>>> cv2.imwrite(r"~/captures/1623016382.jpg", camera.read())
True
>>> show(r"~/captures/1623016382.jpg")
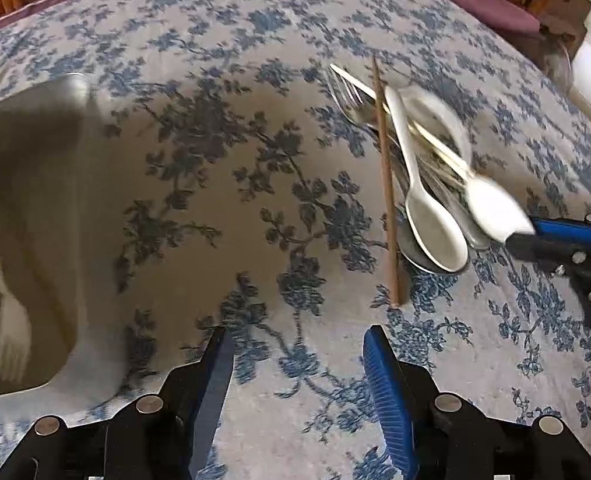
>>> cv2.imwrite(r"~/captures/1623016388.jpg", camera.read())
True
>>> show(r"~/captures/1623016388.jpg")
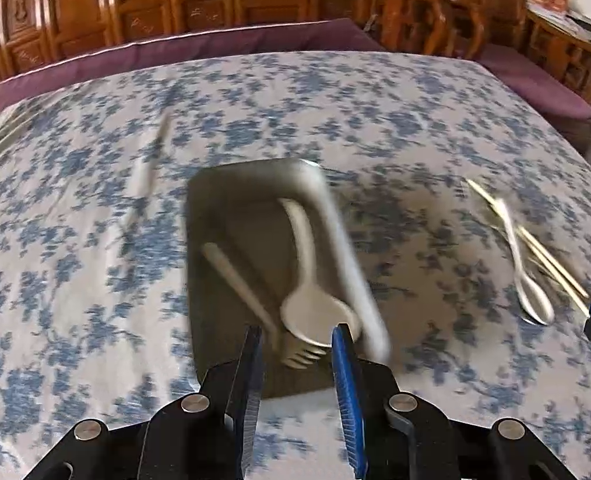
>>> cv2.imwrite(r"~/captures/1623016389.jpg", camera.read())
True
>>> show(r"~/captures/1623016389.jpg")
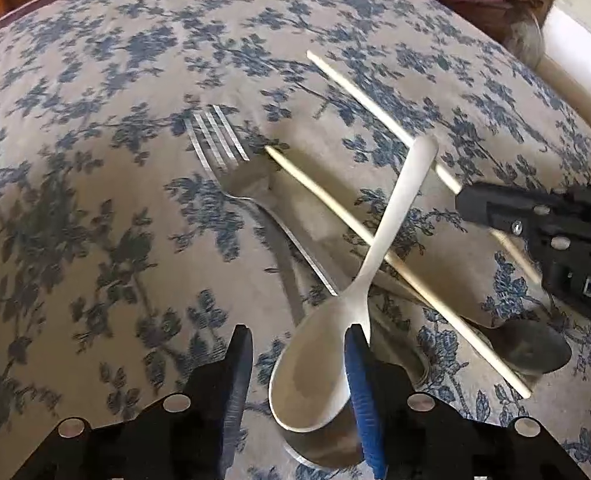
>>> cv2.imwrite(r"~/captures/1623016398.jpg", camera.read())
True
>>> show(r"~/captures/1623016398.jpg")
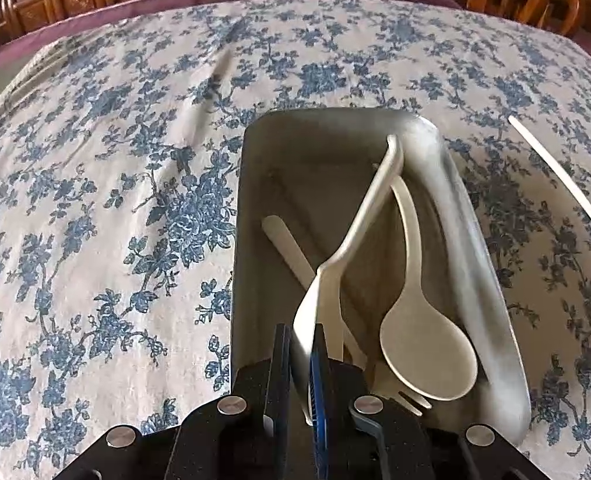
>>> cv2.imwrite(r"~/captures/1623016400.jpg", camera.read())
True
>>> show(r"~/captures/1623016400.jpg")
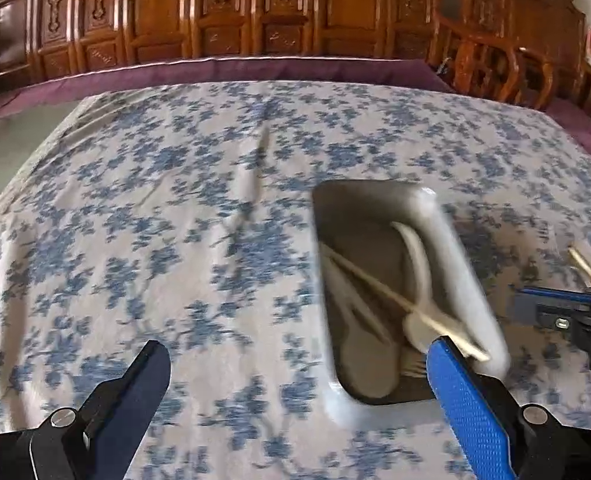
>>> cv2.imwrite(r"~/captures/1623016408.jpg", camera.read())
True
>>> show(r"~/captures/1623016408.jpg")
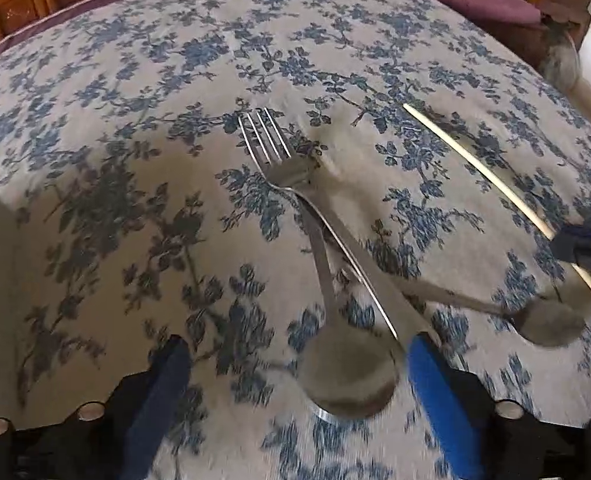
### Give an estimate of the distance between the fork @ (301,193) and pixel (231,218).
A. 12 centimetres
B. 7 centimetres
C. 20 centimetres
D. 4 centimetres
D. 4 centimetres

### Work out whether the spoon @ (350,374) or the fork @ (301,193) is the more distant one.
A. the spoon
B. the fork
B. the fork

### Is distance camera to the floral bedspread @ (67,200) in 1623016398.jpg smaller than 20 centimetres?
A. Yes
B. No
B. No

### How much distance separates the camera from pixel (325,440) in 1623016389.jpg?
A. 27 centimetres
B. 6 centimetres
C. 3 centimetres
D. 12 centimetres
D. 12 centimetres

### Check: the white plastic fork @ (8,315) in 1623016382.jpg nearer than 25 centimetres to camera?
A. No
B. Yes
B. Yes

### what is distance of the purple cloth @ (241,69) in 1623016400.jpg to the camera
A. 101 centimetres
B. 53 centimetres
A. 101 centimetres

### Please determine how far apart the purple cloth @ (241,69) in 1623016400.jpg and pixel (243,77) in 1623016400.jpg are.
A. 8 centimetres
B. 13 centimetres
A. 8 centimetres

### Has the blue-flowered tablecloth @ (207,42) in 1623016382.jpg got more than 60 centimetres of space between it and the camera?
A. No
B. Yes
A. No

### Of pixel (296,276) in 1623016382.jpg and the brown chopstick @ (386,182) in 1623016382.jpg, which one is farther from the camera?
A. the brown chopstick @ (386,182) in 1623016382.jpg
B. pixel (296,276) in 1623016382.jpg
A. the brown chopstick @ (386,182) in 1623016382.jpg

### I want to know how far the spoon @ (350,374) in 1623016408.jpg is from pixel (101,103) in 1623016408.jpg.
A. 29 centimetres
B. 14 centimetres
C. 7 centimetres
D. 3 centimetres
A. 29 centimetres

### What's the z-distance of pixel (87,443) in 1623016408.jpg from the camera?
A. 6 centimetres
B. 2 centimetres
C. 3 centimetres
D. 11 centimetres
A. 6 centimetres

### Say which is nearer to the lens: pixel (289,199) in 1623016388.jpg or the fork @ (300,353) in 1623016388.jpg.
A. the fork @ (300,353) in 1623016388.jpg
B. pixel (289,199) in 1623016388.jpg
A. the fork @ (300,353) in 1623016388.jpg

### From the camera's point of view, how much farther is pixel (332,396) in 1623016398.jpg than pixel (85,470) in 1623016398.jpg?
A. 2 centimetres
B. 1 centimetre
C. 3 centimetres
C. 3 centimetres

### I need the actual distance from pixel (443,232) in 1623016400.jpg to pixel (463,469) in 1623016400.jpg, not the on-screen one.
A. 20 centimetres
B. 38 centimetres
A. 20 centimetres

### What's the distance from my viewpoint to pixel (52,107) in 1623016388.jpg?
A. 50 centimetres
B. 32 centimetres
A. 50 centimetres

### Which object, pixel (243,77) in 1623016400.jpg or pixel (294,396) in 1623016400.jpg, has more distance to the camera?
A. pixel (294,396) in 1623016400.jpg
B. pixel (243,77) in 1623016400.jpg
B. pixel (243,77) in 1623016400.jpg

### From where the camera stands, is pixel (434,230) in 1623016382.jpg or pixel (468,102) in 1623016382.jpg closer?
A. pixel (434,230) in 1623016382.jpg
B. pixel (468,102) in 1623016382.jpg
A. pixel (434,230) in 1623016382.jpg

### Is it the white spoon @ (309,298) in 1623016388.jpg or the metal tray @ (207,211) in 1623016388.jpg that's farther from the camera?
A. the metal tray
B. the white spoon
A. the metal tray

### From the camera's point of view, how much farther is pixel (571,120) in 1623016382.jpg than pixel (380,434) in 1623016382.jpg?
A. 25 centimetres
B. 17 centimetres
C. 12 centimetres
B. 17 centimetres

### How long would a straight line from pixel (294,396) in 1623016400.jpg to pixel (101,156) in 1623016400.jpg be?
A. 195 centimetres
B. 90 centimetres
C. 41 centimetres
C. 41 centimetres

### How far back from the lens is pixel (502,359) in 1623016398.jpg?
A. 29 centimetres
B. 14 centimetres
B. 14 centimetres

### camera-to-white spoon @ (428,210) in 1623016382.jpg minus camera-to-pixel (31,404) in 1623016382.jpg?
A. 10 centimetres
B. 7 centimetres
A. 10 centimetres

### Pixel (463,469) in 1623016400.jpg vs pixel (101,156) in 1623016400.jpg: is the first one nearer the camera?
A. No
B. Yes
B. Yes

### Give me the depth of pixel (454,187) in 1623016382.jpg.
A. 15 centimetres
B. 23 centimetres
B. 23 centimetres

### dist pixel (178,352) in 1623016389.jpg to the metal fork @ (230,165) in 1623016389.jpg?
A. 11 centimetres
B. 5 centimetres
A. 11 centimetres

